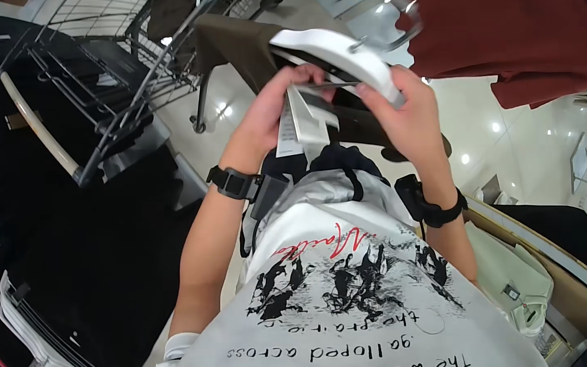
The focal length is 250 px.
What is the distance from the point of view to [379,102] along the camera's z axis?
247 mm

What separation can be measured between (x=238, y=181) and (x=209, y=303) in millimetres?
170

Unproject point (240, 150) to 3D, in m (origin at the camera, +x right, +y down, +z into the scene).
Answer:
(-0.065, -0.041, 0.306)

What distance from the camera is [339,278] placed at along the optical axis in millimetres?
249

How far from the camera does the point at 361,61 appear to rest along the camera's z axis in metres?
0.197

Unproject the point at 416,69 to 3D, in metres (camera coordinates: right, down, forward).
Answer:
(0.446, -0.412, 0.771)

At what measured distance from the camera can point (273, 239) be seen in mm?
343

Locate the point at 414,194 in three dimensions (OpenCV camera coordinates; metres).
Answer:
(0.164, 0.016, 0.316)

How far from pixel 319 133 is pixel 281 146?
6.1cm

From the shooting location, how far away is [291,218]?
13.49 inches

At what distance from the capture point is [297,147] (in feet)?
1.168

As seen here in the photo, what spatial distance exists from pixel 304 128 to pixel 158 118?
1239mm

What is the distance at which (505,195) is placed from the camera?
5.274 feet

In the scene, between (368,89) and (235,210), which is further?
(235,210)

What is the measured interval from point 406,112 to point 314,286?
205 mm

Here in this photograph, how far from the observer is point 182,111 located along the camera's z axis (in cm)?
123.3

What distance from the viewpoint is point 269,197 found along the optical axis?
1.100 ft

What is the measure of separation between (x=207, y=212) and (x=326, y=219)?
158mm

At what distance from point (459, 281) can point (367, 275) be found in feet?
0.383
